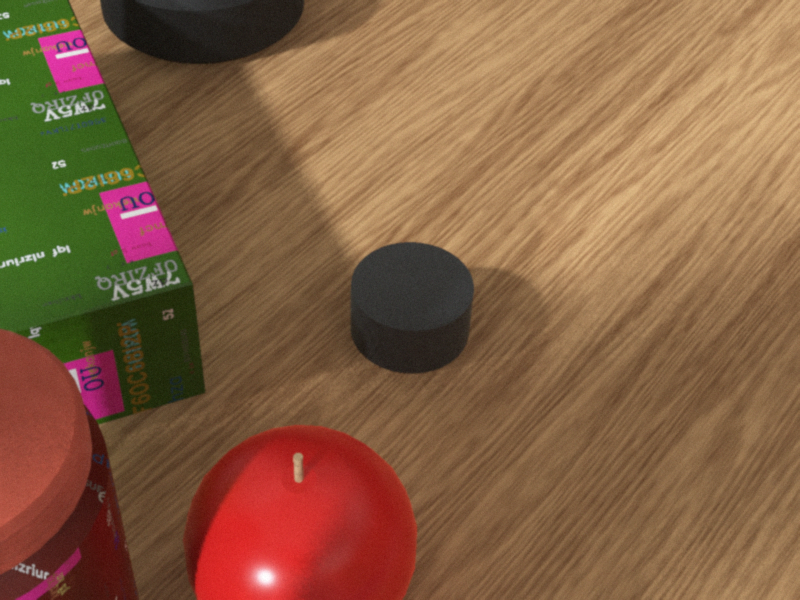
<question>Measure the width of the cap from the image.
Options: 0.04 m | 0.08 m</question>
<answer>0.04 m</answer>
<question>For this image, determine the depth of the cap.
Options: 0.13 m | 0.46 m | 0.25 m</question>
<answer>0.46 m</answer>
